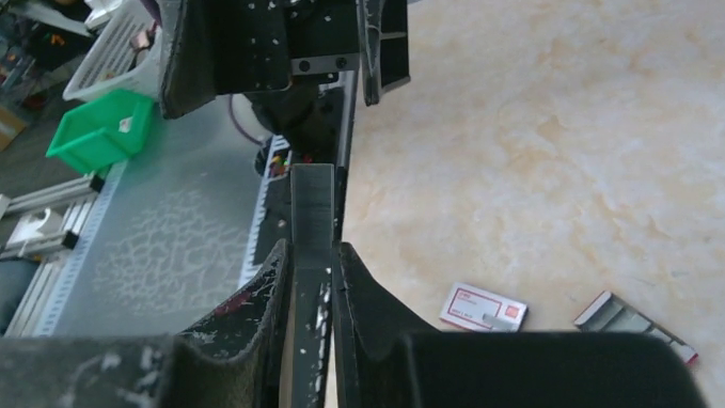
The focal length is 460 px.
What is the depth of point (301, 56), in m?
0.247
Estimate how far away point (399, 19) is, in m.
0.222
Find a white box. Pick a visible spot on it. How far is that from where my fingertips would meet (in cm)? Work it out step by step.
Where the fingertips would meet: at (319, 250), depth: about 14.9 cm
White box: at (476, 311), depth: about 41.3 cm
Forward = object depth - fingertip depth = 41.3 - 14.9 = 26.4 cm
Right of the fingertips: about 13.4 cm
Down from the fingertips: about 9.1 cm
Total distance = sqrt(forward^2 + right^2 + down^2) = sqrt(26.4^2 + 13.4^2 + 9.1^2) = 31.0 cm
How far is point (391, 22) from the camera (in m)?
0.222
